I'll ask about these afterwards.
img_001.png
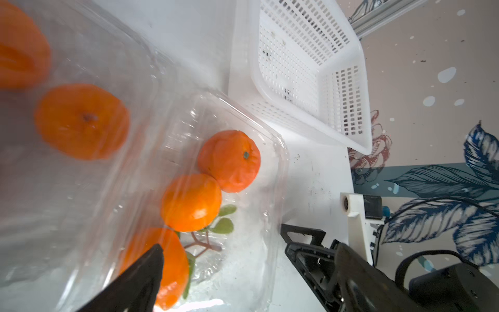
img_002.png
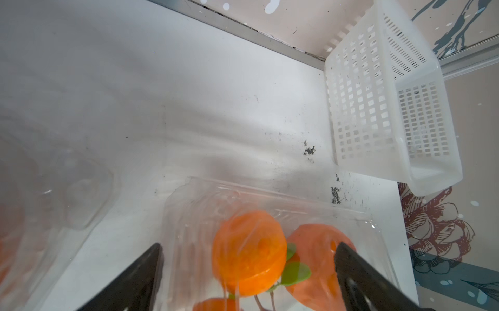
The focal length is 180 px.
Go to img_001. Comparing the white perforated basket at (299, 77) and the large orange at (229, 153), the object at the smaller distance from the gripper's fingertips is the large orange.
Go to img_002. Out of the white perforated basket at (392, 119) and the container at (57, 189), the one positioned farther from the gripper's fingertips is the white perforated basket.
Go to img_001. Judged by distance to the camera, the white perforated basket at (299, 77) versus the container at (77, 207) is farther.
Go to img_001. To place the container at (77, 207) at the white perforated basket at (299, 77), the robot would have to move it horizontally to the right in the image.
